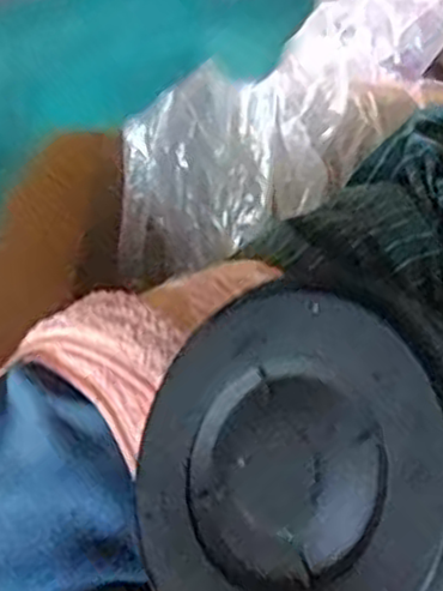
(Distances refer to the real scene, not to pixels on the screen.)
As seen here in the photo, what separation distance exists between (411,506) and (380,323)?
53mm

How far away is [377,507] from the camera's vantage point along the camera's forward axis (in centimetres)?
23.8

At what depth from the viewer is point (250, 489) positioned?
0.865 ft

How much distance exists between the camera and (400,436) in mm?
239

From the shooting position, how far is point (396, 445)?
0.24m

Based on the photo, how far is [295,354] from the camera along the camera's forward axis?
0.27m

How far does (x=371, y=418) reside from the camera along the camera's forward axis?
24.6 cm

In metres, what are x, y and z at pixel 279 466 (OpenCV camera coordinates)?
(0.018, 0.052, 0.260)

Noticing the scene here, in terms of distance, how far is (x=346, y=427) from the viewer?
0.822ft

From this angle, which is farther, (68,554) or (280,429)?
(68,554)

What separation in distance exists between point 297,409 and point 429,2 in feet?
1.43

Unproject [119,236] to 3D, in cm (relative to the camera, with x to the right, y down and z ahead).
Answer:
(-8.0, -4.7, 66.8)

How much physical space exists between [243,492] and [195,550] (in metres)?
0.02

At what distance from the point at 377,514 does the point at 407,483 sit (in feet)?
0.04

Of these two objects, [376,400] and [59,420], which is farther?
[59,420]

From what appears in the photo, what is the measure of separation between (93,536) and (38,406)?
0.177 feet

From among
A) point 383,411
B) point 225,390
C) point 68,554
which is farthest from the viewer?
point 68,554

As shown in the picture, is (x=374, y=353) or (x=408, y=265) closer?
(x=374, y=353)

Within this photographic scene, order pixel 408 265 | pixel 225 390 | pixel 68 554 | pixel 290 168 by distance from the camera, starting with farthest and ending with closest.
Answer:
pixel 290 168 → pixel 408 265 → pixel 68 554 → pixel 225 390

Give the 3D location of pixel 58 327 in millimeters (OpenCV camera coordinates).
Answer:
(-72, 14, 378)

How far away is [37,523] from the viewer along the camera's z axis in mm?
317

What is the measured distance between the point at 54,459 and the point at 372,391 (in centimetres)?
13.6

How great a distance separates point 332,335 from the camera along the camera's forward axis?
0.26m
